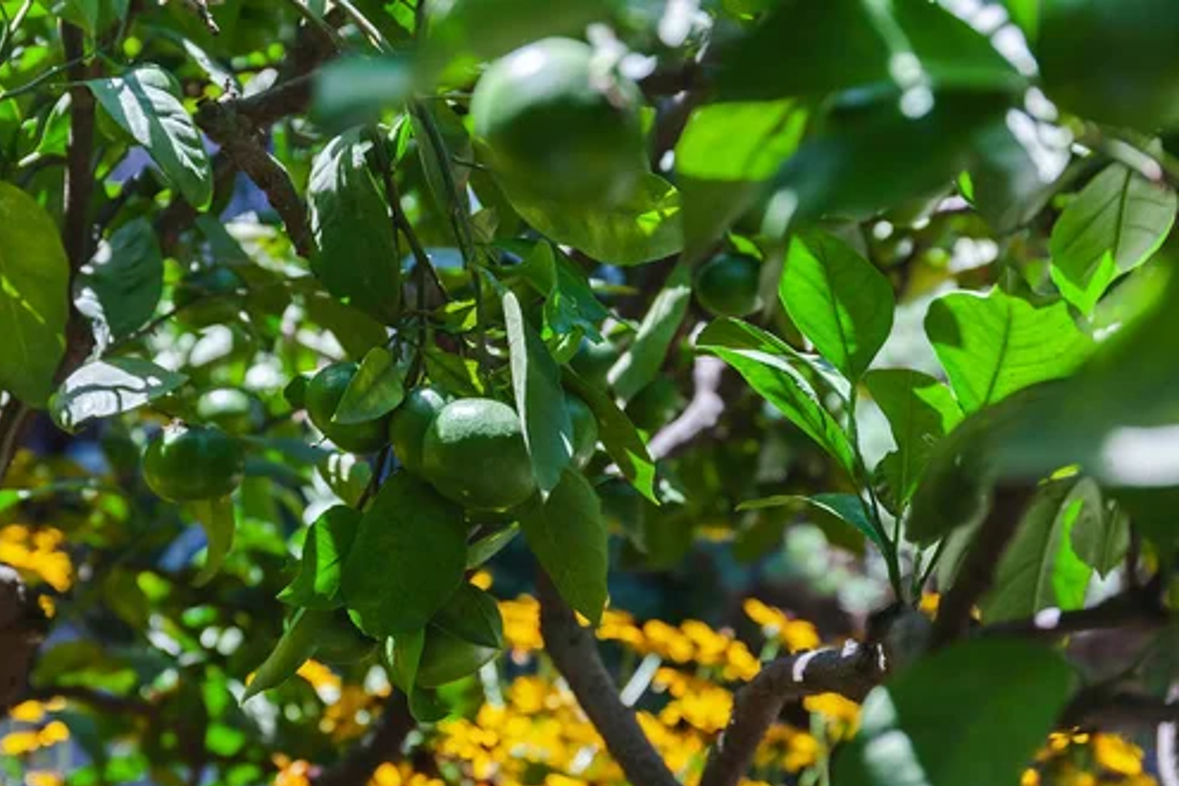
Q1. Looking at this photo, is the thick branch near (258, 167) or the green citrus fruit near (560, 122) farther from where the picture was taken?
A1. The thick branch

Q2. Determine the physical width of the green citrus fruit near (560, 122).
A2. 2in

